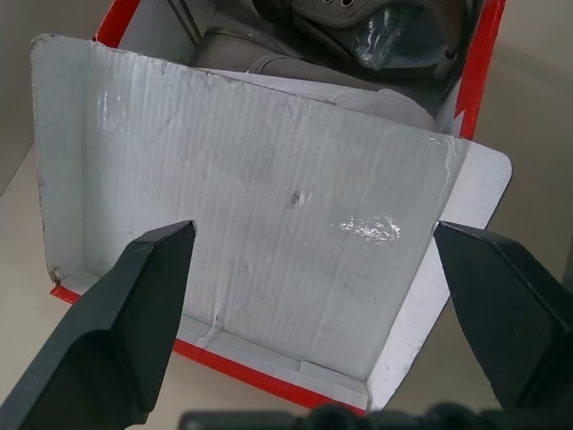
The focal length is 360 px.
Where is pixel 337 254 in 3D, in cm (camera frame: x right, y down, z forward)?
(2.5, 2.0, 18.0)

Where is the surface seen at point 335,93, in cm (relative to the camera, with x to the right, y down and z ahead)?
(2.4, -6.2, 17.7)

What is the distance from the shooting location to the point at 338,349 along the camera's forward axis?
20.3cm

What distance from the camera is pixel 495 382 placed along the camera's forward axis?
0.244 feet

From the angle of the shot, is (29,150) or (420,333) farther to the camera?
(29,150)

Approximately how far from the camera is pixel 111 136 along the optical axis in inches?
7.75

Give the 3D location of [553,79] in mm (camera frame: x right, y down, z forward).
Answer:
(187, -97, 245)

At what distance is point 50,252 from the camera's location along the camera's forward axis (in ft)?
0.74

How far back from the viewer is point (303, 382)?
20.1cm

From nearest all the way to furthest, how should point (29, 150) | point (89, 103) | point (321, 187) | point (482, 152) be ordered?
1. point (482, 152)
2. point (321, 187)
3. point (89, 103)
4. point (29, 150)

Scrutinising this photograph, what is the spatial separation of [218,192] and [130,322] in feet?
0.42

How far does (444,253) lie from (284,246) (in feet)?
0.32

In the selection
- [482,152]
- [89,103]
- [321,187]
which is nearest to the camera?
[482,152]

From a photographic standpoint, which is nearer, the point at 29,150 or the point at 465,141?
the point at 465,141

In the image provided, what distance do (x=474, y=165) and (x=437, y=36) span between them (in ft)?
0.37

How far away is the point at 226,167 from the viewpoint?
181 millimetres

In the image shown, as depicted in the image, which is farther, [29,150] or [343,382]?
[29,150]

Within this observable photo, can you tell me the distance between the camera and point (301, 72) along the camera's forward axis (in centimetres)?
19.3

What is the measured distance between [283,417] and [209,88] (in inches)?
6.20

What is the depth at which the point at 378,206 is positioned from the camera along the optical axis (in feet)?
0.55

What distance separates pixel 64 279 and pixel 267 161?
0.17m

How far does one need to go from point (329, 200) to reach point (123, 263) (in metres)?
0.11

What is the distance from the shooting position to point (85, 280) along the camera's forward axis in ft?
0.77
